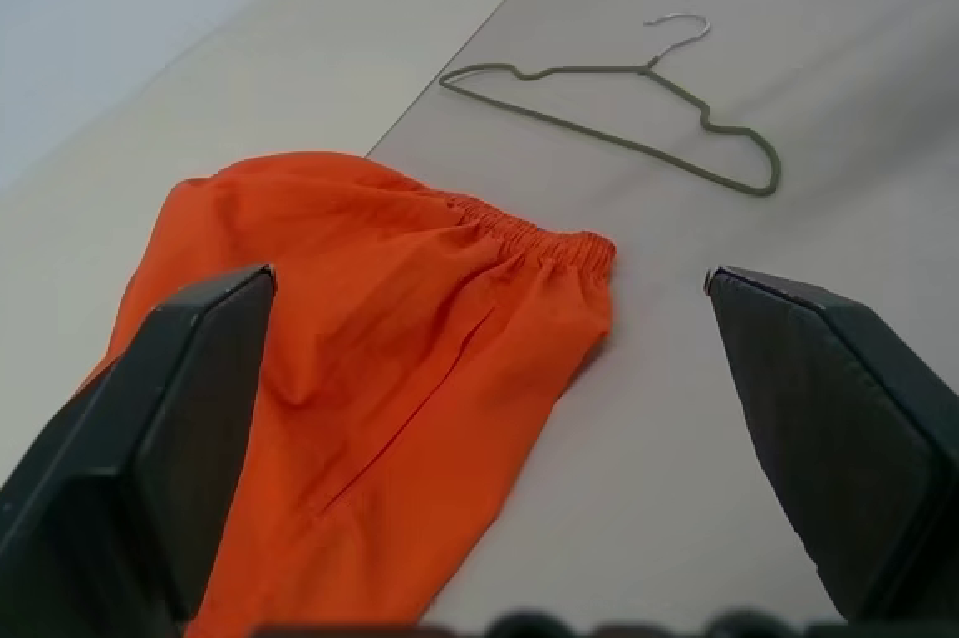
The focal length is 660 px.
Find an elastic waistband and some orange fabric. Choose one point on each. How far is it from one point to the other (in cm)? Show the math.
Elastic waistband: pixel (584, 250), depth: about 34.6 cm
Orange fabric: pixel (436, 319), depth: about 33.6 cm
Offset in the image plane: about 8.5 cm
Depth offset = 34.6 - 33.6 = 1.0 cm
Total distance = sqrt(offset in the image plane^2 + depth offset^2) = sqrt(8.5^2 + 1.0^2) = 8.6 cm
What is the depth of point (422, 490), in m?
0.271
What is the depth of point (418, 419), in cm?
29.6
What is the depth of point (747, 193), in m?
0.362
